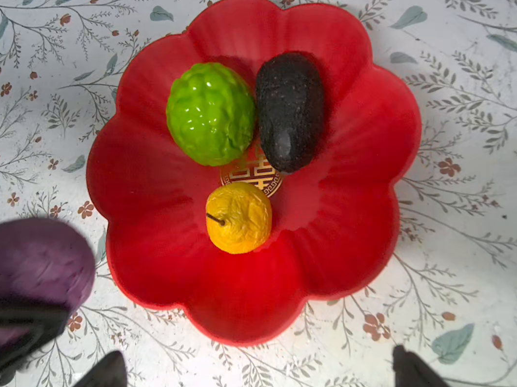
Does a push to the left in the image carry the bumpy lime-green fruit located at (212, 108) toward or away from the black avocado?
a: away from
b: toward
a: away from
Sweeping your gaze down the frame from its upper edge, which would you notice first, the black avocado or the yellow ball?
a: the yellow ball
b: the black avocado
b: the black avocado
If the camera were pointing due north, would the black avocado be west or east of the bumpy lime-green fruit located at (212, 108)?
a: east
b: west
a: east
